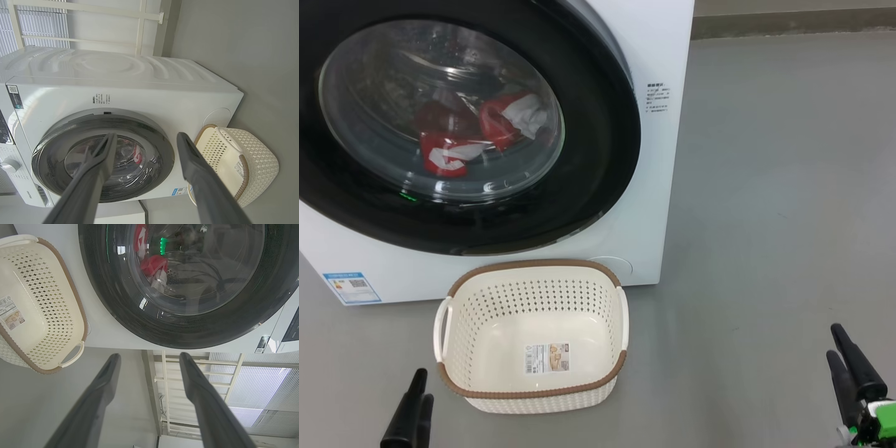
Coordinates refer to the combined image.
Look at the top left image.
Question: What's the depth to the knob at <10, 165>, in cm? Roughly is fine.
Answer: Somewhere near 48 centimetres.

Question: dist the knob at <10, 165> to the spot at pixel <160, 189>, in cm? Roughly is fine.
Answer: I get 65 centimetres.

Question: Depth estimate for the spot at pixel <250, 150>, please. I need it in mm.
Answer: Close to 427 millimetres.

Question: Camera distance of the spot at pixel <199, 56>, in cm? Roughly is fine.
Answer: 88 centimetres, roughly.

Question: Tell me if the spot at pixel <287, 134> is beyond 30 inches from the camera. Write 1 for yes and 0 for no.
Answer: 0

